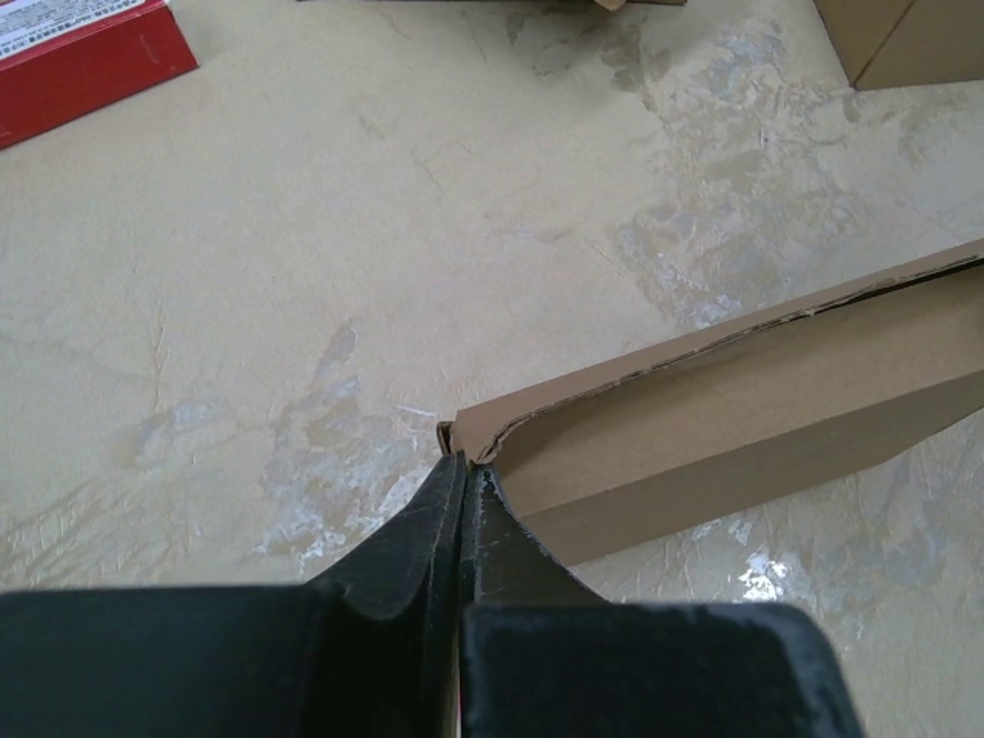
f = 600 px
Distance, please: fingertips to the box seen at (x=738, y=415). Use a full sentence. From the fingertips, the distance to the box seen at (x=738, y=415) comes to 2.8 inches.
